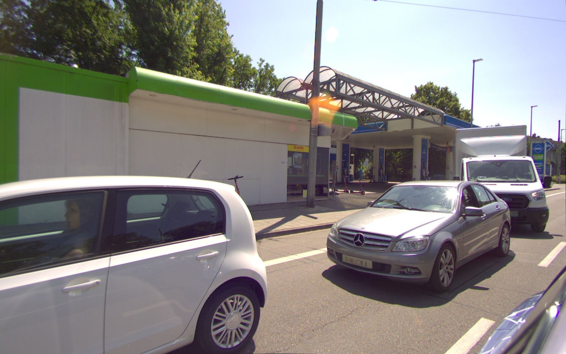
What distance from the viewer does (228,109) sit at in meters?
10.2

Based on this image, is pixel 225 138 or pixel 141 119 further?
pixel 225 138

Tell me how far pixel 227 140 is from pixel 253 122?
4.33 feet

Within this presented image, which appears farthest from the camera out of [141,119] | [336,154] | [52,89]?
[336,154]

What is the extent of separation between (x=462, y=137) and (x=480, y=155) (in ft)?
3.37

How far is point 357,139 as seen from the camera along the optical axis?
31.4 meters

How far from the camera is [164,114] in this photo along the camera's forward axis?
9.03 meters

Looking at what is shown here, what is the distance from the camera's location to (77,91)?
7432mm

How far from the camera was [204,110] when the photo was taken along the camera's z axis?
9896 mm

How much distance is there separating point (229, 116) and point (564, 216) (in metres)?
13.1

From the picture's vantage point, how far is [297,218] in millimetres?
9386

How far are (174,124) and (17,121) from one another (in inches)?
145

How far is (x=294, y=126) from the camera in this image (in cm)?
1249

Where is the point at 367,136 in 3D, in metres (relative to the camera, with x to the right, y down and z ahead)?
(8.81, -3.55, 29.14)

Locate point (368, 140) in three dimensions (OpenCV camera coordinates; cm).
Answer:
(1016, -359, 3320)

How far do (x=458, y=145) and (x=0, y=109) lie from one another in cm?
1390

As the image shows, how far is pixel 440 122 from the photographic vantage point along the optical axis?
2038 centimetres

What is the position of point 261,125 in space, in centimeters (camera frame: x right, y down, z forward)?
(-70, -181, 1141)

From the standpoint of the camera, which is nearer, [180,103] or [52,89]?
[52,89]

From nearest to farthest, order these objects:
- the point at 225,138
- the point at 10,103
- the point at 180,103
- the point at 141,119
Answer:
the point at 10,103, the point at 141,119, the point at 180,103, the point at 225,138

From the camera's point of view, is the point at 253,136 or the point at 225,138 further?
the point at 253,136

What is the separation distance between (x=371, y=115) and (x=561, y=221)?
568 inches

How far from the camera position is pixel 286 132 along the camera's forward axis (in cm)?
1219
